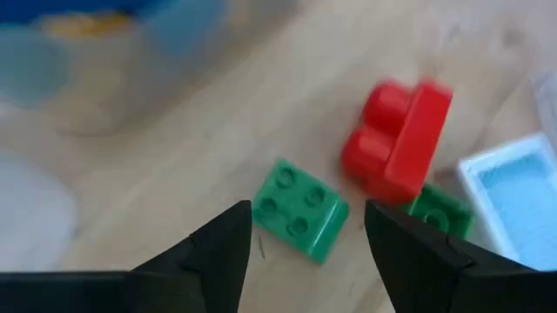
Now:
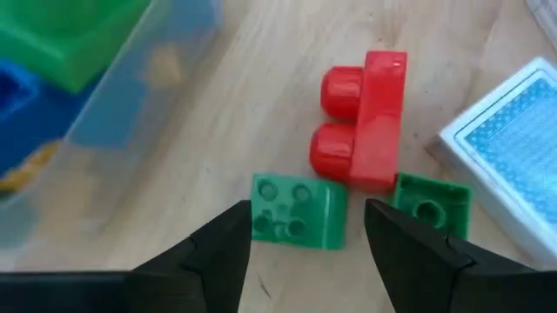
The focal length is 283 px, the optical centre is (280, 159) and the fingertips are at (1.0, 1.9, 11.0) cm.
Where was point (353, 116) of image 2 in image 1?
[396, 129]
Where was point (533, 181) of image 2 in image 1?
[517, 225]
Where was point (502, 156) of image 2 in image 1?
[500, 198]
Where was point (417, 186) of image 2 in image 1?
[433, 198]
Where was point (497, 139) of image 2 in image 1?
[498, 184]
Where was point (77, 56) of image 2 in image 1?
out of view
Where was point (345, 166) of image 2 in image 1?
[377, 169]
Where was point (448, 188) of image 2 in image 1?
[459, 206]
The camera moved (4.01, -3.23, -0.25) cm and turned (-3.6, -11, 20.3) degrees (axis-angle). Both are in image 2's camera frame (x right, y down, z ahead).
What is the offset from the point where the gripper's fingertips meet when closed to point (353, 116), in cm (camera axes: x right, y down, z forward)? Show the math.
In image 1: (396, 129)
Lens distortion: small
With the camera's turn undone = (396, 129) rotated by (3.6, 11, -20.3) degrees = (443, 54)
Shift in x = 443 - 353 = 90 px
Pixels from centre = 443 - 280 = 163 px
Depth = (focal length * move right - pixels from centre * move ahead) / shift = (283 * 4.01 - 163 * (-0.25)) / 90 = (1134.83 - (-40.75)) / 90 = 1175.58 / 90 = 13.1 cm
Right of the camera = (x - centre x) * depth / focal length = (353 - 280) * 13.1 / 283 = 3.4 cm
Down from the camera = (y - centre y) * depth / focal length = (116 - 159) * 13.1 / 283 = -2.0 cm
From the fingertips = (right, down, depth) - fingertips = (3.4, -2.0, 13.1) - (1.0, 1.9, 11.0) = (2.4, -3.9, 2.1) cm
Between the fingers? no
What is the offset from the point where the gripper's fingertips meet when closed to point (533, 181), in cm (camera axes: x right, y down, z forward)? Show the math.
In image 1: (517, 225)
Lens distortion: small
With the camera's turn undone = (517, 225) rotated by (3.6, 11, -20.3) degrees = (634, 104)
Shift in x = 634 - 533 = 101 px
Pixels from centre = 634 - 280 = 354 px
Depth = (focal length * move right - pixels from centre * move ahead) / shift = (283 * 4.01 - 354 * (-0.25)) / 101 = (1134.83 - (-88.5)) / 101 = 1223.33 / 101 = 12.1 cm
Right of the camera = (x - centre x) * depth / focal length = (533 - 280) * 12.1 / 283 = 10.8 cm
Down from the camera = (y - centre y) * depth / focal length = (181 - 159) * 12.1 / 283 = 0.9 cm
From the fingertips = (right, down, depth) - fingertips = (10.8, 0.9, 12.1) - (1.0, 1.9, 11.0) = (9.8, -1.0, 1.1) cm
Between the fingers? no
